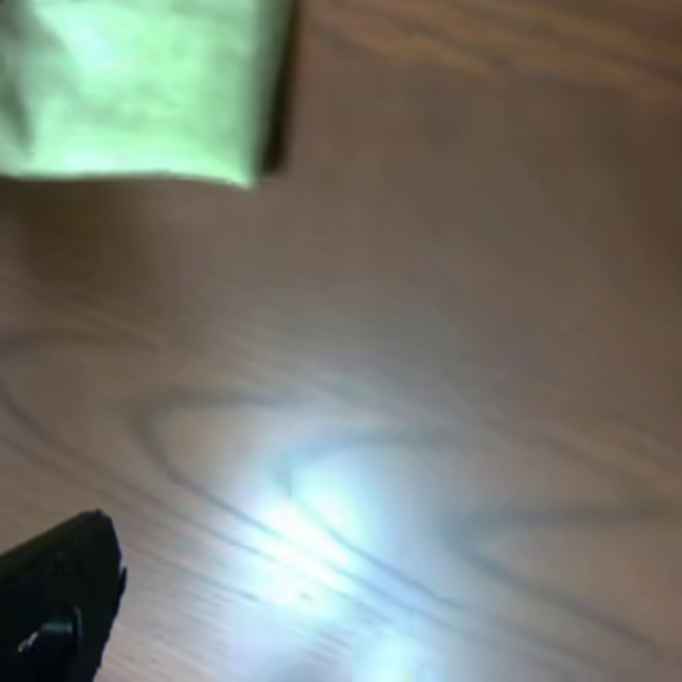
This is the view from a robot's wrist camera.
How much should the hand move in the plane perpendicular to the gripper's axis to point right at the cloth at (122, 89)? Left 144 mm / up 58 mm
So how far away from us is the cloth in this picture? About 304 mm
